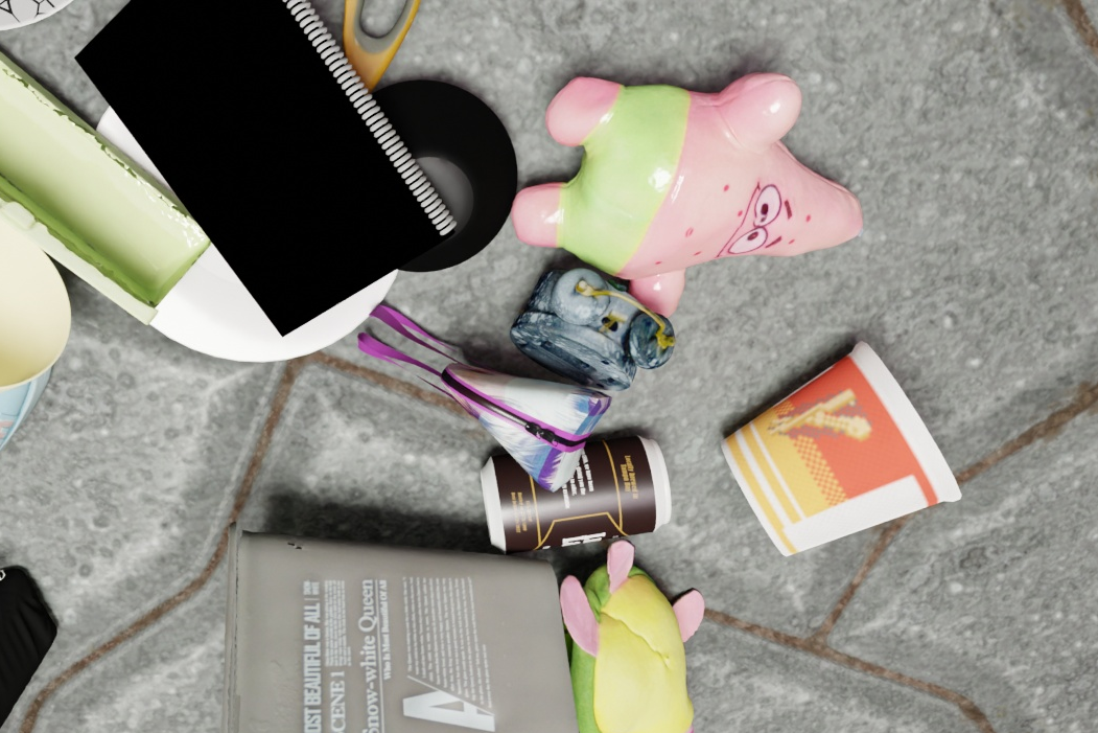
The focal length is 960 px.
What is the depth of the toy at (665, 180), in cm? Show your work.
Edge pixels: (510, 215), (862, 215)
Physical size ≈ 22.6 cm
Size in pixels = 862 - 510 = 352 px
Depth = focal length * physical size / size in pixels = 960 * 22.6 / 352 = 61.6 cm
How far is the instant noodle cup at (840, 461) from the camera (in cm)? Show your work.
Edge pixels: (755, 514), (919, 415)
Physical size ≈ 13.7 cm
Size in pixels = sqrt((919 - 755)^2 + (514 - 415)^2) = 192 px
Depth = focal length * physical size / size in pixels = 960 * 13.7 / 192 = 68.5 cm
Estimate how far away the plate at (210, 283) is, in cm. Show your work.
Edge pixels: (96, 126), (387, 293)
Physical size ≈ 22.0 cm
Size in pixels = sqrt((387 - 96)^2 + (293 - 126)^2) = 336 px
Depth = focal length * physical size / size in pixels = 960 * 22.0 / 336 = 62.9 cm
